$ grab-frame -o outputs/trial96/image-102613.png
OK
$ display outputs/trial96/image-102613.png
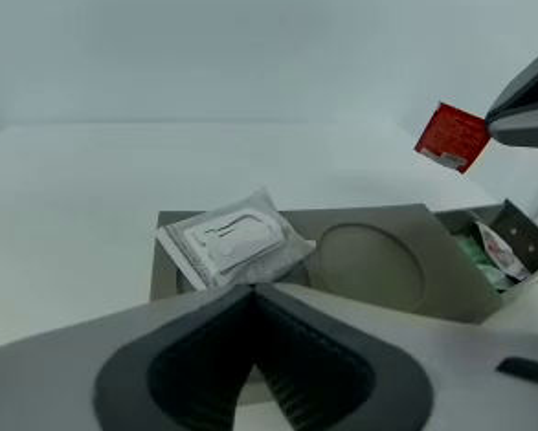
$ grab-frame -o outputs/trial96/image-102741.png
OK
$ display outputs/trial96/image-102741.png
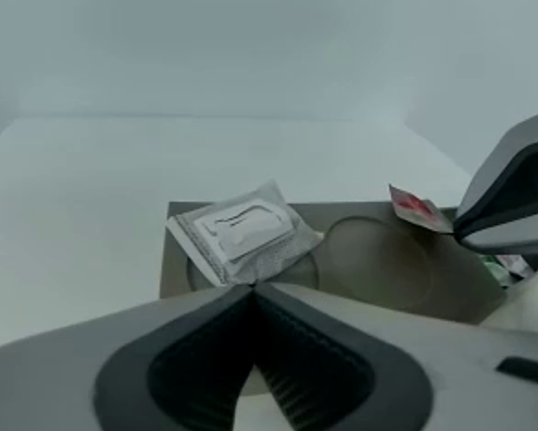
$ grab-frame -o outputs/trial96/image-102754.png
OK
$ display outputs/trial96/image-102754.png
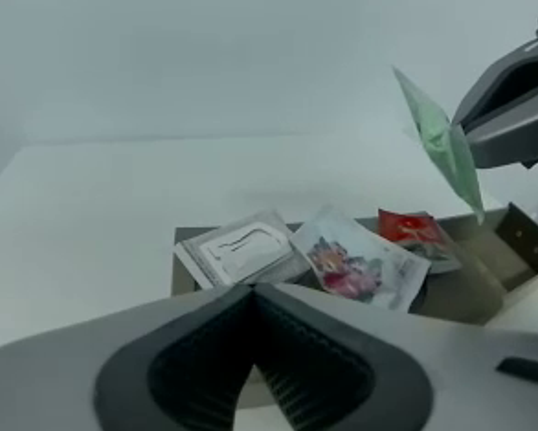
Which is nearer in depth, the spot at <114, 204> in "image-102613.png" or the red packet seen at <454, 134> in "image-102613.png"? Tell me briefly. Pretty sure it's the red packet seen at <454, 134> in "image-102613.png".
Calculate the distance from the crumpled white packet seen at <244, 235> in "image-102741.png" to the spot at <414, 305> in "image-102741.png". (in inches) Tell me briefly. Approximately 4.6 inches.
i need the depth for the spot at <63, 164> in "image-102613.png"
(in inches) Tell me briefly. Estimated at 11.9 inches.
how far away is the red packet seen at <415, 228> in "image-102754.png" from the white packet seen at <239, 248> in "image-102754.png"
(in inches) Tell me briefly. Looks like 6.3 inches.
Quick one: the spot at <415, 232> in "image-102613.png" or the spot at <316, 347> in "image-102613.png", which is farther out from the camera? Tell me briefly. The spot at <415, 232> in "image-102613.png" lies farther out.
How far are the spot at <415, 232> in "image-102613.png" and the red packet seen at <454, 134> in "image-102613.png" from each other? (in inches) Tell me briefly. My estimate is 3.6 inches.
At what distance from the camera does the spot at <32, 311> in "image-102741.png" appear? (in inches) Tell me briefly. I'd say 6.8 inches.
